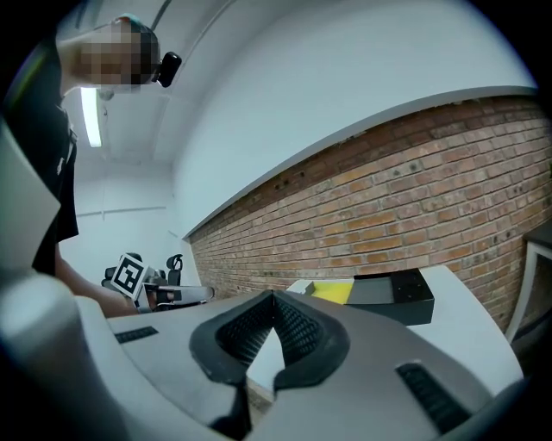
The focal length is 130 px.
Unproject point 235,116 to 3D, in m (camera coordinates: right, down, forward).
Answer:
(-0.319, -0.849, 0.837)

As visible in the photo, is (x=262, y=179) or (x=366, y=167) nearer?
(x=366, y=167)

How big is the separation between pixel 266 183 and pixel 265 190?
49 millimetres

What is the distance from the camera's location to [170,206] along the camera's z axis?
7.031ft

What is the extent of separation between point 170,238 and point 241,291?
1839 millimetres

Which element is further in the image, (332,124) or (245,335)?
(332,124)

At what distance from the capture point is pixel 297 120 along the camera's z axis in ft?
1.788

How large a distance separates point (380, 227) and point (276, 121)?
2.522 ft

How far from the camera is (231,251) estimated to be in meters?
1.258

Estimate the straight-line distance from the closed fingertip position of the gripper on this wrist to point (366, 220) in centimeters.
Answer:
60.8

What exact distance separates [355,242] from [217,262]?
58.63 inches

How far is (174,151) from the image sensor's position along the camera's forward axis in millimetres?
1967

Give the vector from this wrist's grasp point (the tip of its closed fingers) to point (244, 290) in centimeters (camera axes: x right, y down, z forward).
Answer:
(-30.8, 61.0, 109.1)

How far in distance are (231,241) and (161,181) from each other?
2313 millimetres

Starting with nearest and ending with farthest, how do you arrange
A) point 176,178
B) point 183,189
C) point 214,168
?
point 214,168
point 183,189
point 176,178

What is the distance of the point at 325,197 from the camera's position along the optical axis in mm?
651

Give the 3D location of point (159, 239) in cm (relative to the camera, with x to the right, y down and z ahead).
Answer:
(-210.1, 28.6, 189.7)

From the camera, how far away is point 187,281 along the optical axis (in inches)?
79.59

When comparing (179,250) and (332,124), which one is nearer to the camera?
(332,124)

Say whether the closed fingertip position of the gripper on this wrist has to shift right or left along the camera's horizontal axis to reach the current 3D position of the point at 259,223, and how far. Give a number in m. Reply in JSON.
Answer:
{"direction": "left", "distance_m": 0.121}

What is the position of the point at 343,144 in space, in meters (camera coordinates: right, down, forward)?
(0.338, -0.401, 0.553)

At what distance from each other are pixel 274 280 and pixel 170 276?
104.7cm

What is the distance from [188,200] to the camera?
5.272 feet

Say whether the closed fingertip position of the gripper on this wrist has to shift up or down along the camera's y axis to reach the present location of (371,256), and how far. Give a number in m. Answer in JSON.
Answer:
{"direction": "down", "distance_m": 0.099}

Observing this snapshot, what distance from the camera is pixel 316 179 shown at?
2.199ft

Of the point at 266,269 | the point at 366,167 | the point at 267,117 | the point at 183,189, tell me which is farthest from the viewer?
the point at 183,189

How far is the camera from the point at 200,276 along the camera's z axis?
2.061 m
